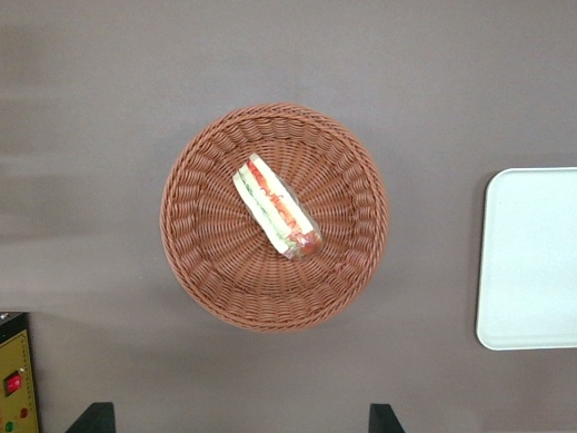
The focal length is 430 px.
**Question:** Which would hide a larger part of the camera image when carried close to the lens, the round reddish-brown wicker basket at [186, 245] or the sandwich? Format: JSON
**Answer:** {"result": "the round reddish-brown wicker basket"}

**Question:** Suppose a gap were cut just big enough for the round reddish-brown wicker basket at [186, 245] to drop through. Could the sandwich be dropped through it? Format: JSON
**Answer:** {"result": "yes"}

